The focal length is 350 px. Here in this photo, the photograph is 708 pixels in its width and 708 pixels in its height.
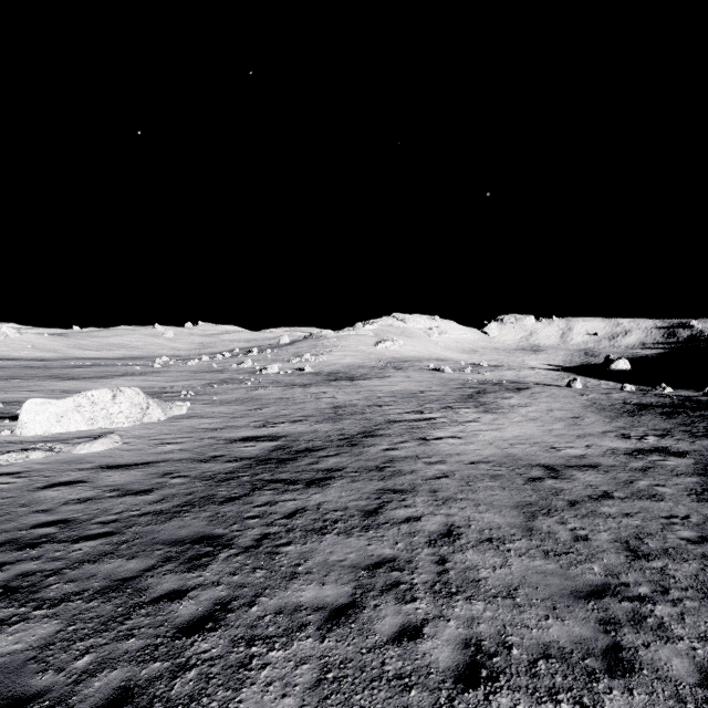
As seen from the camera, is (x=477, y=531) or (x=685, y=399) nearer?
(x=477, y=531)

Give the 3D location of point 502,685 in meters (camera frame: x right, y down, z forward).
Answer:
(1.95, 4.35, 4.65)

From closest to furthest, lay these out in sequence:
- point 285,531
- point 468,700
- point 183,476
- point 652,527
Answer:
1. point 468,700
2. point 285,531
3. point 652,527
4. point 183,476

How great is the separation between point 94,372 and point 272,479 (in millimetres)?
48145

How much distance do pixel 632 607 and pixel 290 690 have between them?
599cm

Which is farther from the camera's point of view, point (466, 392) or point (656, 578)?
point (466, 392)

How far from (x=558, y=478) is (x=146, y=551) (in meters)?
13.3

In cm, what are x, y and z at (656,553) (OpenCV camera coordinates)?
(696, 460, 815)

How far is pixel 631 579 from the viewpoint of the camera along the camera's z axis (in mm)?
7129

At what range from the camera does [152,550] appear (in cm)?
772

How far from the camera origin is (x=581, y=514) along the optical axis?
1014 centimetres

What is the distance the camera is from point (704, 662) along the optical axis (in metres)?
5.11

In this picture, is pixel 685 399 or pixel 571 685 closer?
pixel 571 685

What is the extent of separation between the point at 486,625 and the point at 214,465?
36.8 ft

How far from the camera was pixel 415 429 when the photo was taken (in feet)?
68.9

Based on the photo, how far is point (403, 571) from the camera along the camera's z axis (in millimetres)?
7168

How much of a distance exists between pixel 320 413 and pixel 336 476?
1275cm

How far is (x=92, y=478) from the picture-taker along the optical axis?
1213cm

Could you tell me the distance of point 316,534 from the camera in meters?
8.55

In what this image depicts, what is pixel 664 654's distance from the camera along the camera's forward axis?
17.2 feet

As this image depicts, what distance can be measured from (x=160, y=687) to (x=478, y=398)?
31.5 meters

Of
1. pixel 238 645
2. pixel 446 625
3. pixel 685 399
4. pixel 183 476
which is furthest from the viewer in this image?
pixel 685 399

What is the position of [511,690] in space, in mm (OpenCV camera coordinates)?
(2037, 4353, 4574)
